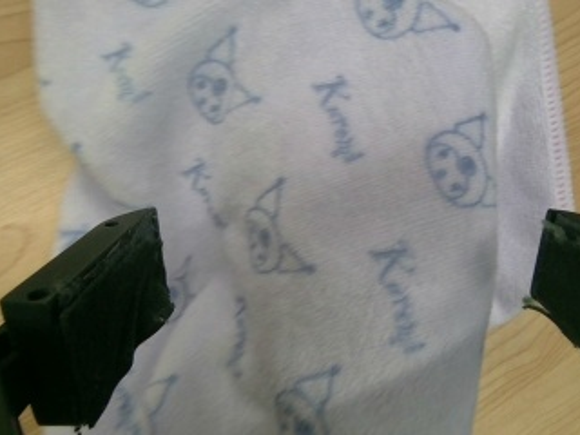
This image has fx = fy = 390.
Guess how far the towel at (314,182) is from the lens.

~14.1 centimetres

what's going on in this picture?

a pale cloth printed with blue cartoon faces and writing lies on a wood-look surface, with black gripper jaws on either side.

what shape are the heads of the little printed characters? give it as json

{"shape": "round"}

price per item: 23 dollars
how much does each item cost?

each item costs 23 dollars.

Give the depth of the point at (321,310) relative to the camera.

~13.9 centimetres

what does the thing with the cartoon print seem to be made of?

soft fabric

